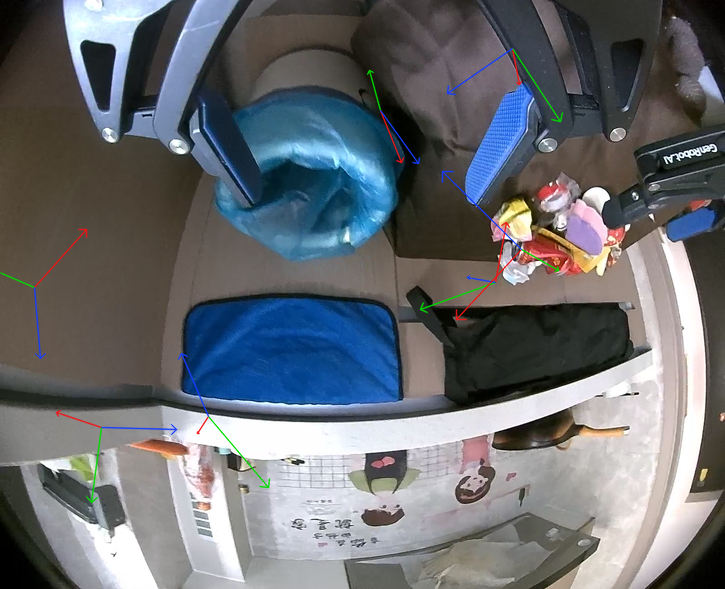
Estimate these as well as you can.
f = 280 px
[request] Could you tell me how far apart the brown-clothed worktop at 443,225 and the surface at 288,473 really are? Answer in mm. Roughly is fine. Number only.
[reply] 941
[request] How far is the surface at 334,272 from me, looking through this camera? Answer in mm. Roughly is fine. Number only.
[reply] 474
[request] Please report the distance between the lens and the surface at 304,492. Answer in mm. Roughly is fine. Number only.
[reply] 776
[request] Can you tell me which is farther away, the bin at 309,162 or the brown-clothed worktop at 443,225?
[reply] brown-clothed worktop
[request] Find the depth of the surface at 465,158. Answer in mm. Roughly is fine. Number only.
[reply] 271
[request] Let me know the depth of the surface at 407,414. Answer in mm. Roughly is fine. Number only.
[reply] 406
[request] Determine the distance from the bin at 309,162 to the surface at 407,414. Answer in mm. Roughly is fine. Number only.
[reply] 384
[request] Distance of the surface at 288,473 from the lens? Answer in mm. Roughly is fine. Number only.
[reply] 796
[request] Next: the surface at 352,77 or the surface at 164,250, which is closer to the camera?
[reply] surface at 352,77
